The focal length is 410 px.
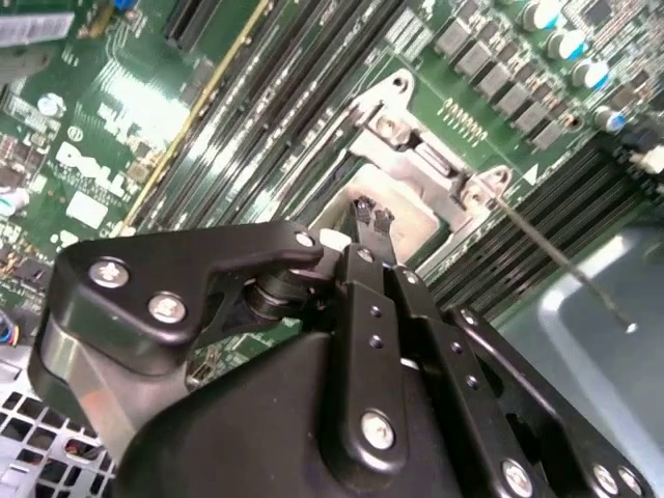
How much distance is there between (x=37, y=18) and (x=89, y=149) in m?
0.066

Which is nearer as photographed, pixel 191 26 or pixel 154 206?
pixel 191 26

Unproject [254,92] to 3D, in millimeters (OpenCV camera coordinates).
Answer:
(-26, -53, 143)

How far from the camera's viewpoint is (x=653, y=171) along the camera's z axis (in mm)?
147

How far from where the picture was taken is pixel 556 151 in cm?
16.0

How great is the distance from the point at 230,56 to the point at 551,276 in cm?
16.6

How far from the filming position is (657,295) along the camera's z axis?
159 mm

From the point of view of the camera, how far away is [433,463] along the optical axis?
7.1cm

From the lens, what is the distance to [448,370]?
87 millimetres

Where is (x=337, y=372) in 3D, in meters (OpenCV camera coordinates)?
(0.001, 0.023, 0.074)

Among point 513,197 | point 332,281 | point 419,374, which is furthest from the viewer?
point 513,197

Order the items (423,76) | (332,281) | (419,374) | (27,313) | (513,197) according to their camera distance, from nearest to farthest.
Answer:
(419,374)
(332,281)
(423,76)
(513,197)
(27,313)

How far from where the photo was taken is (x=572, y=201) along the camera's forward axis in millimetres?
168

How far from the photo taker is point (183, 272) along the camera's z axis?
81 mm

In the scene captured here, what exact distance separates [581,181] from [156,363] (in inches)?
6.56

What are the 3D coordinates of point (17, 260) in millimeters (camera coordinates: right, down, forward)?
(-137, 7, 178)

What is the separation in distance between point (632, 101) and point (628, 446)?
0.401 feet

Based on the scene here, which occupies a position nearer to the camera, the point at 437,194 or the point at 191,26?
the point at 191,26

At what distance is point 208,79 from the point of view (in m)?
0.142

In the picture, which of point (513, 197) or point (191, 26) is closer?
point (191, 26)

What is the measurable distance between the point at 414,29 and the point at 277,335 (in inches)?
5.75

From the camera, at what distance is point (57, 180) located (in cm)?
15.9

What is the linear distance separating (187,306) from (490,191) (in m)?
0.130
